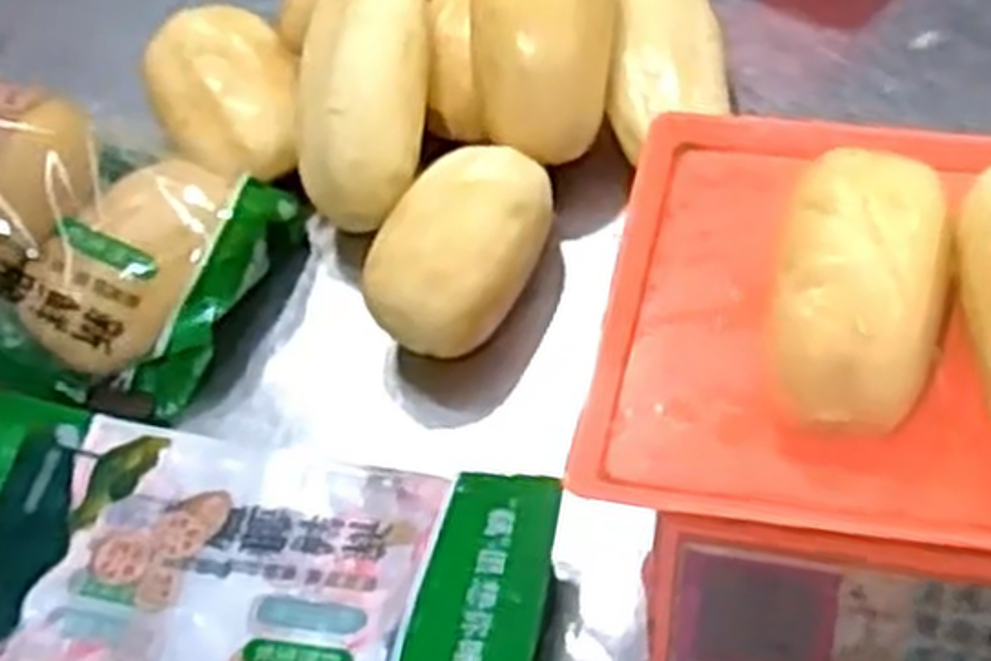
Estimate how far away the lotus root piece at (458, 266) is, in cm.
79.2
